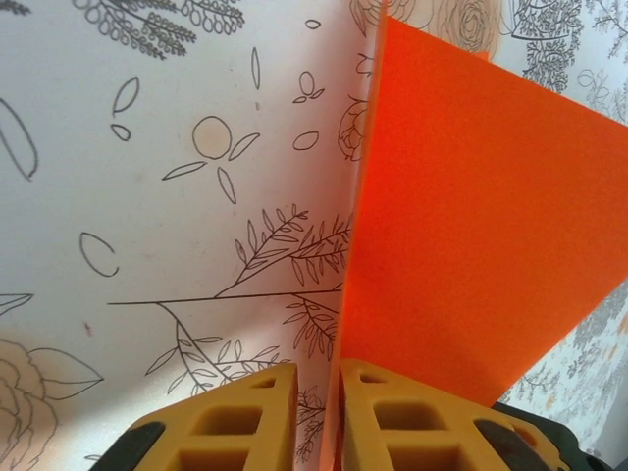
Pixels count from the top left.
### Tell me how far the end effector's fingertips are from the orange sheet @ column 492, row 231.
About 65 millimetres

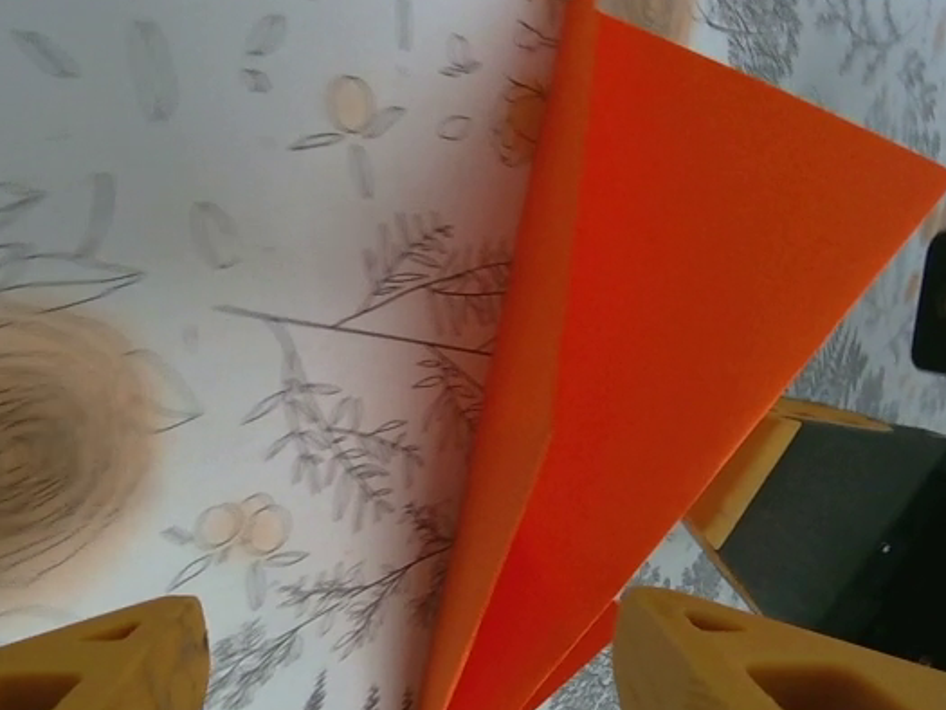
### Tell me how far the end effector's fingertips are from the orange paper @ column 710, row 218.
About 92 millimetres

